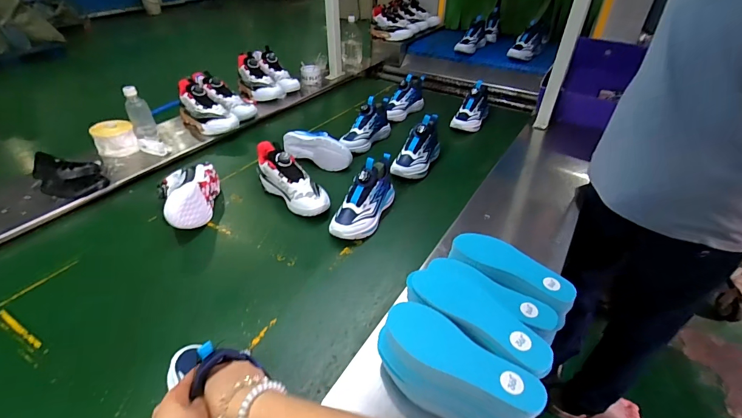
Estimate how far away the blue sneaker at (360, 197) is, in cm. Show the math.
Edge pixels: (389, 153), (342, 239)
True size across the view ≈ 22.8 cm
Size in the image = √((389 − 342)² + (239 − 153)²) = 98 px
Focal length ≈ 360 px
Depth = focal length × true size ÷ size in the image = 360 × 22.8 ÷ 98 = 83.8 cm
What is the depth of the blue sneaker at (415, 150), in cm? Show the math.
Edge pixels: (436, 114), (401, 177)
True size across the view ≈ 20.2 cm
Size in the image = √((436 − 401)² + (177 − 114)²) = 72 px
Depth = focal length × true size ÷ size in the image = 360 × 20.2 ÷ 72 = 101.0 cm
